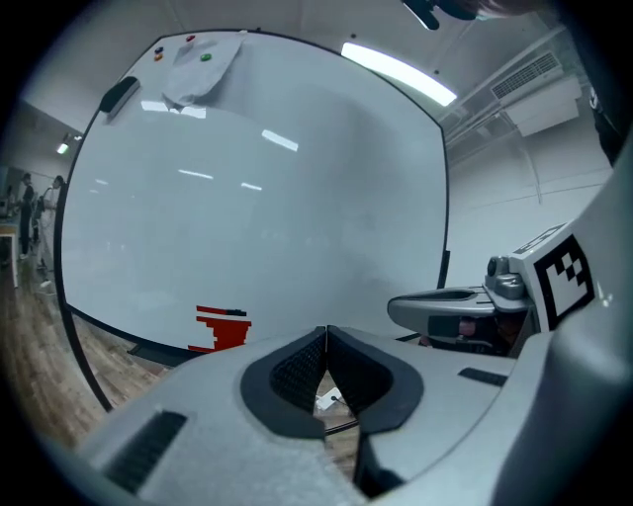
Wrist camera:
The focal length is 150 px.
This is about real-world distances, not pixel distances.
[INFO] range point (x=284, y=313) to point (x=434, y=179): 62cm.
[INFO] point (x=434, y=179) camera distance: 41cm.
[INFO] point (x=284, y=313) distance from viewpoint: 28cm.
[INFO] far object point (x=286, y=264) vs point (x=345, y=292): Point (x=345, y=292).
[INFO] depth diff point (x=442, y=161) - point (x=406, y=164): 7cm.
